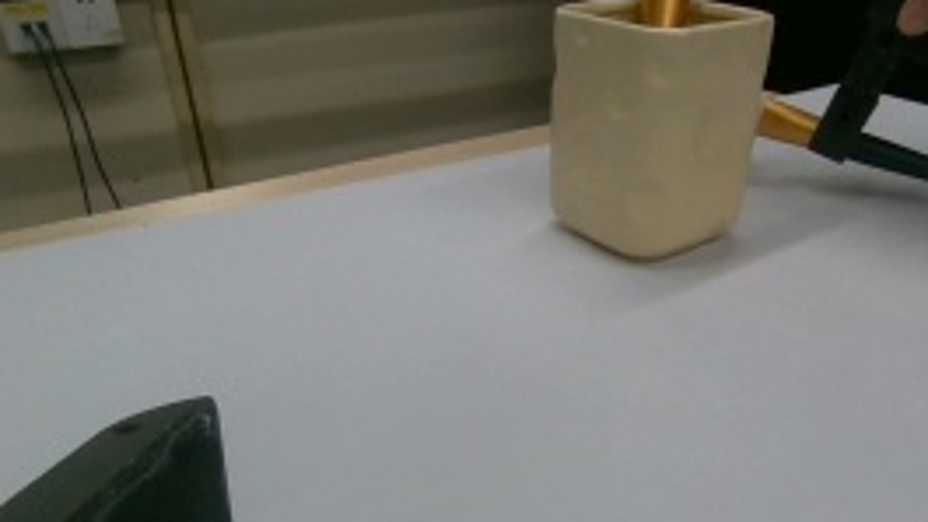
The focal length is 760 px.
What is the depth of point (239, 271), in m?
0.370
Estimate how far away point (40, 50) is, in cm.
121.2
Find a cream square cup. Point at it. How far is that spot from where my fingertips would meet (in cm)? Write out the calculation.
Where the fingertips would meet: pixel (573, 426), depth ≈ 11.4 cm
Cream square cup: pixel (660, 99), depth ≈ 32.9 cm
Ahead = object depth - fingertip depth = 32.9 - 11.4 = 21.5 cm
Right of the fingertips ≈ 5.6 cm
Down from the fingertips ≈ -12.7 cm
Distance = sqrt(ahead^2 + right^2 + down^2) = sqrt(21.5^2 + 5.6^2 + (-12.7)^2) = 25.6 cm
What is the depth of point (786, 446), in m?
0.262
